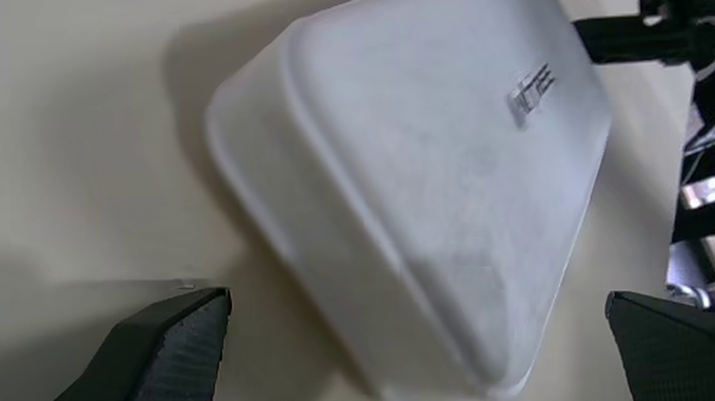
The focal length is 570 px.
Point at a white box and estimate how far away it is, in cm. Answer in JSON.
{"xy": [410, 143], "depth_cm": 10.2}
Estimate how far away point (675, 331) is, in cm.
8.2
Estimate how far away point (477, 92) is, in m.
0.133
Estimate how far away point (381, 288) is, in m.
0.097
